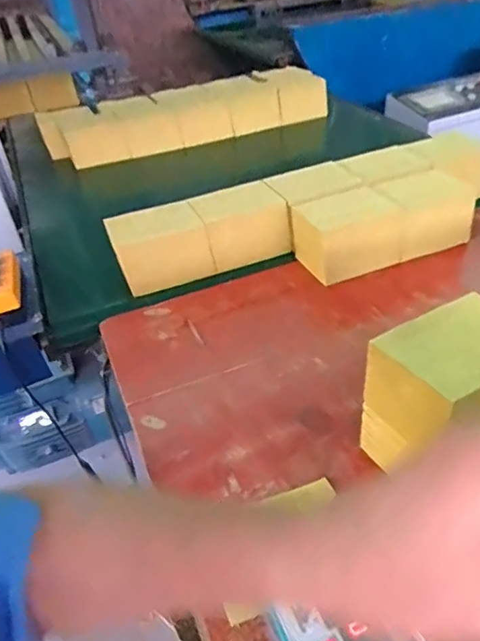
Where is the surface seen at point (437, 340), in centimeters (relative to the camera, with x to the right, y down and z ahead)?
(20.7, 2.0, 53.4)

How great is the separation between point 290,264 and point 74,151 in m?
0.84

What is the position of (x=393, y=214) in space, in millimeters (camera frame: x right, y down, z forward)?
(268, -184, 891)

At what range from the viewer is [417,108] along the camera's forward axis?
6.409 feet

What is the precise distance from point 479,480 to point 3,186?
5.431ft

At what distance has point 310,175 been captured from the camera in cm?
98.2

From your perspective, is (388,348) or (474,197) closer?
(388,348)

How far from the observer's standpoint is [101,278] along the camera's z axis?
4.273 feet

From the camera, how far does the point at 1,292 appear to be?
812mm

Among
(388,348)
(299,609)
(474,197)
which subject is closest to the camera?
(299,609)

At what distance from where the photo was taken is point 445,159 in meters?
1.03

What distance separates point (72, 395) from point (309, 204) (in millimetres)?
818

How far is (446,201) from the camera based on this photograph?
94.2 cm

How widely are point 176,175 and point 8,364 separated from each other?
913 millimetres

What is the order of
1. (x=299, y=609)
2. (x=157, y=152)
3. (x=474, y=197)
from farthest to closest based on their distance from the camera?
(x=157, y=152), (x=474, y=197), (x=299, y=609)

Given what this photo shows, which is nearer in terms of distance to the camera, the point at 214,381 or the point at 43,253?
the point at 214,381

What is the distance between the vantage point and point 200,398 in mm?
721

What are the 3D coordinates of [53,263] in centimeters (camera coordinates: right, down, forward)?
(-45.6, -14.0, 125.4)

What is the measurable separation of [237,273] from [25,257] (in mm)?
413

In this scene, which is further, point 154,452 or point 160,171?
point 160,171

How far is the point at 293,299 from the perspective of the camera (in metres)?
0.90

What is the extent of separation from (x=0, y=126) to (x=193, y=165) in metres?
0.64

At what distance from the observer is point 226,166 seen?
1.61 metres
